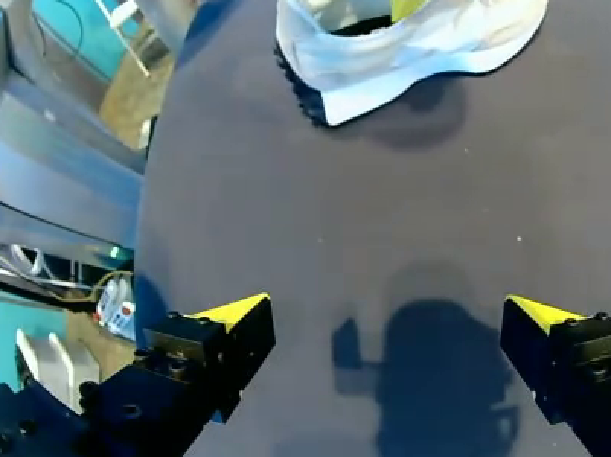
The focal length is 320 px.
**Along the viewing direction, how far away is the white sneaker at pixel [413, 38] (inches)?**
The white sneaker at pixel [413, 38] sits about 7.7 in away.

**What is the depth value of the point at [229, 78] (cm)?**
Close to 35.3 cm.

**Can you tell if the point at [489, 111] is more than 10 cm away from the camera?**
Yes

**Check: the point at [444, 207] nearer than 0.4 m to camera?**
Yes

